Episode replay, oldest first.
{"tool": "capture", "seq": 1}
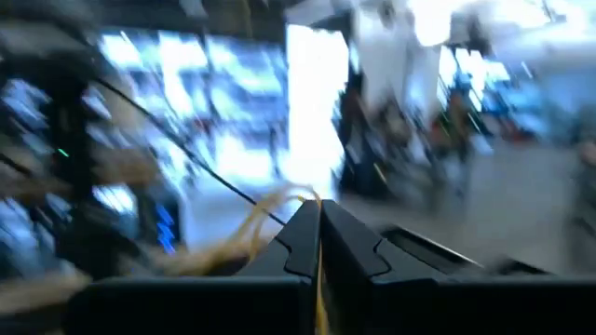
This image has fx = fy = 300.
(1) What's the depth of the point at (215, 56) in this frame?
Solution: approx. 10.6 ft
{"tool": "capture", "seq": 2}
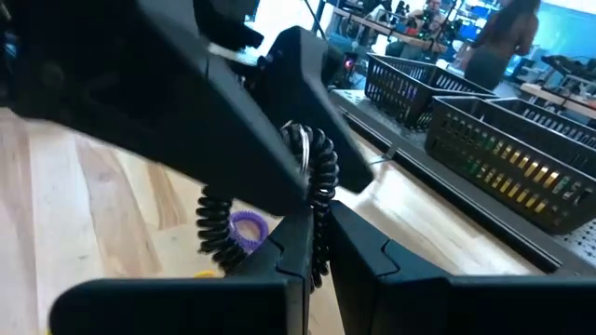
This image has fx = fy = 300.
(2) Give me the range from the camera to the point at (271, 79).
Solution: approx. 0.5 ft
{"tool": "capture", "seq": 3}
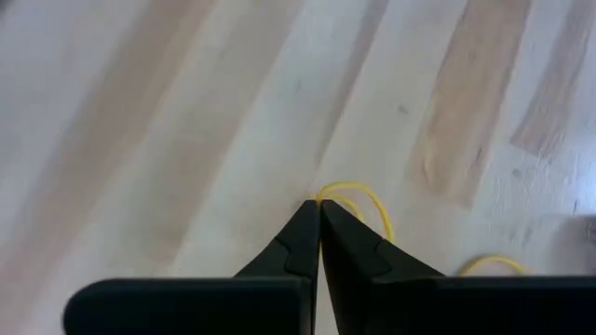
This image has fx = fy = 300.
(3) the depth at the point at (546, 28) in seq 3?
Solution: approx. 0.6 ft
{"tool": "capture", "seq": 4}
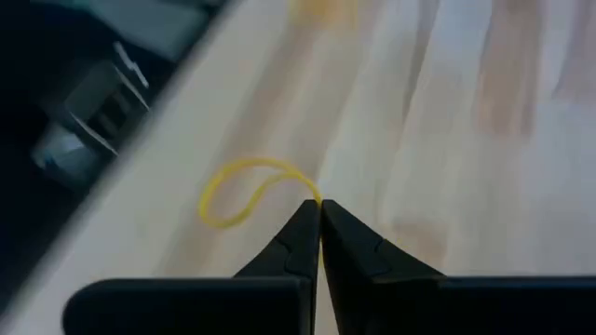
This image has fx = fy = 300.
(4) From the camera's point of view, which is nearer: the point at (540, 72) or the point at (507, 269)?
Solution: the point at (507, 269)
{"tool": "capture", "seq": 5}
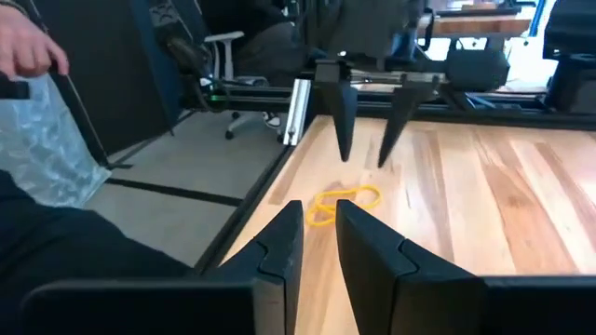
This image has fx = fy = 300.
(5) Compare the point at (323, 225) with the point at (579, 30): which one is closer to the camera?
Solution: the point at (323, 225)
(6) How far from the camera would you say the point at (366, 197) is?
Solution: approx. 1.0 ft
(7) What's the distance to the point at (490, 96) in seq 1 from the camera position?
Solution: approx. 11.3 ft
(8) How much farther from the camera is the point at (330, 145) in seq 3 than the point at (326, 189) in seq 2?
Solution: 0.2 ft
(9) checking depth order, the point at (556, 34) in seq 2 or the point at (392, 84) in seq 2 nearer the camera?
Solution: the point at (392, 84) in seq 2
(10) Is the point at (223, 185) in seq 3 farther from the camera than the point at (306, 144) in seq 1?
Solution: no
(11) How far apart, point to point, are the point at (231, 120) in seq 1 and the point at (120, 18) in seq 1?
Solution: approx. 4.6 ft
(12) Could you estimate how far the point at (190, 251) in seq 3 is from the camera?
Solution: approx. 0.5 ft
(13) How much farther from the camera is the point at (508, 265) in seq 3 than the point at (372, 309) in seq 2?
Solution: 0.3 ft
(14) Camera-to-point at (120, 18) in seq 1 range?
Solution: approx. 9.4 ft
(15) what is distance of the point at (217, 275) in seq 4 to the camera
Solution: approx. 0.6 ft
